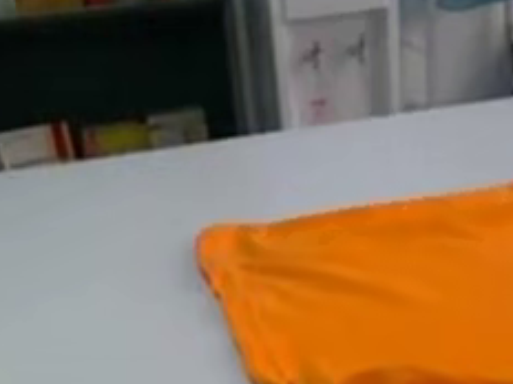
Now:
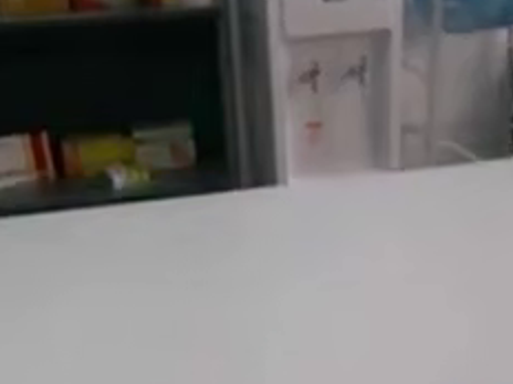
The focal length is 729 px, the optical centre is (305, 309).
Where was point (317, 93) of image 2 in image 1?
[319, 72]
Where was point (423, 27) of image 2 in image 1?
[420, 6]
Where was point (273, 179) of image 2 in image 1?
hidden
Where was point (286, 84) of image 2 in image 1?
[289, 65]
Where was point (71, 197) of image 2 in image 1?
hidden
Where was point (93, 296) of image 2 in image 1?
[109, 218]
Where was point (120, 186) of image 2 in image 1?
hidden
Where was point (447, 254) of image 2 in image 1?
[412, 175]
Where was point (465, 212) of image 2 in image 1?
[432, 144]
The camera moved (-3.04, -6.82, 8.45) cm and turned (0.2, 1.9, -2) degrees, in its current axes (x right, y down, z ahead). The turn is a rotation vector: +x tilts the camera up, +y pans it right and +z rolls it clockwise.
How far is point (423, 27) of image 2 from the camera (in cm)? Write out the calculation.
Match in image 1: (420, 6)
Lens distortion: small
Corrected for the turn = (420, 6) rotated by (-0.2, -1.9, 2) degrees = (406, 14)
Disparity in x = 406 - 423 = -17 px
Pixels from centre = 406 - 305 = 101 px
Depth = (focal length * move right - pixels from centre * move ahead) / disparity = (729 * (-3.04) - 101 * 8.45) / (-17) = (-2216.16 - 853.45) / (-17) = -3069.61 / (-17) = 180.6 cm
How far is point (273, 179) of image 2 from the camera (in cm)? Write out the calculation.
Match in image 1: hidden, so can't triangulate
Depth ≈ 165.5 cm
